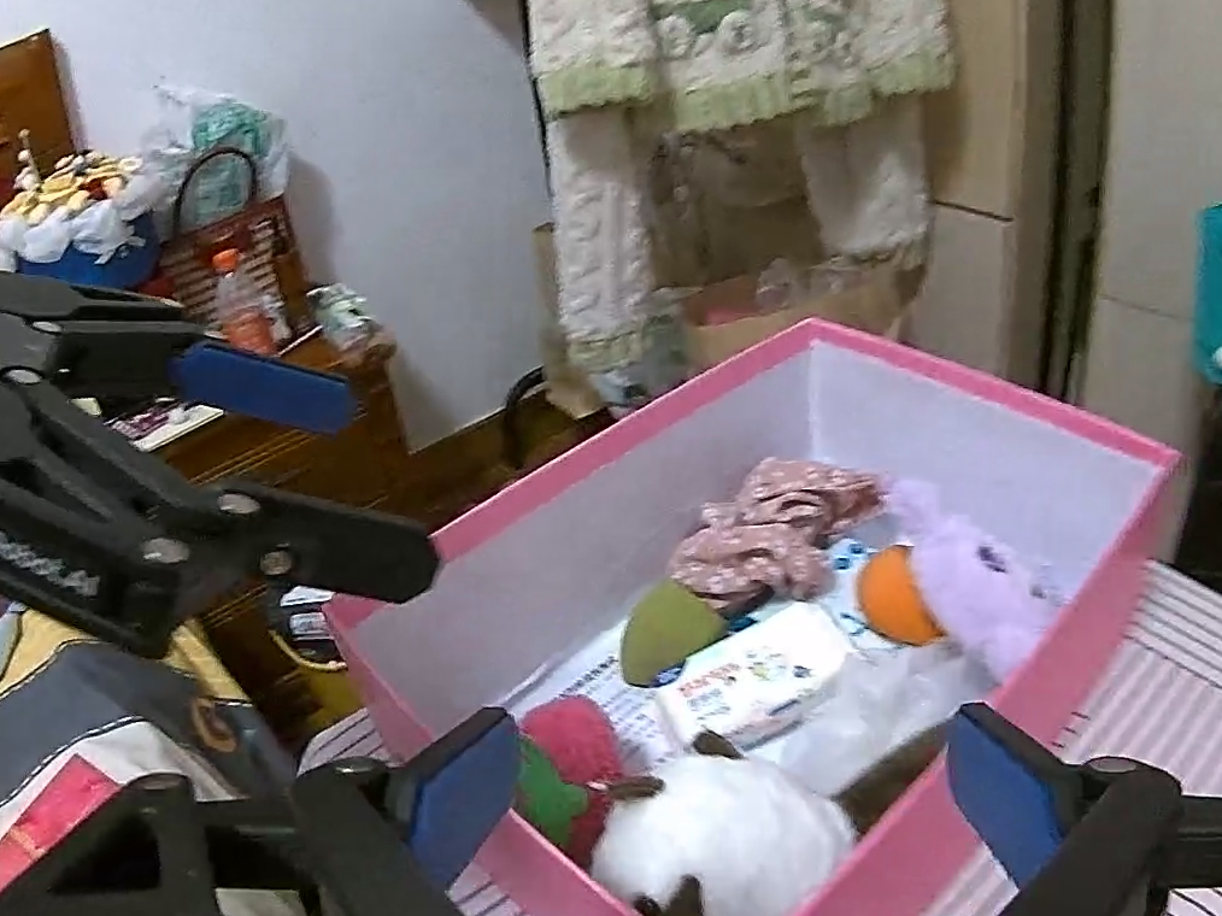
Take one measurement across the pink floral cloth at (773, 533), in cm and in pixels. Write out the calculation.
Real span ≈ 7.6 cm
Edges: (728, 605), (818, 463)
Apparent span = √((818 - 728)² + (605 - 463)²) = 168 px
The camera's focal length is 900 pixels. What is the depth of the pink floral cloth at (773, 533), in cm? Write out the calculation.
Depth = focal length · real span / apparent span = 900 · 7.6 / 168 = 40.7 cm
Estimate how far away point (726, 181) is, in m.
1.407
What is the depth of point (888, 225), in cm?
123.2
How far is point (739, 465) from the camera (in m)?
0.448
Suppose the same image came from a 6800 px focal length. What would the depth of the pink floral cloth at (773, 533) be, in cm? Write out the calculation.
Depth = focal length · real span / apparent span = 6800 · 7.6 / 168 = 307.6 cm
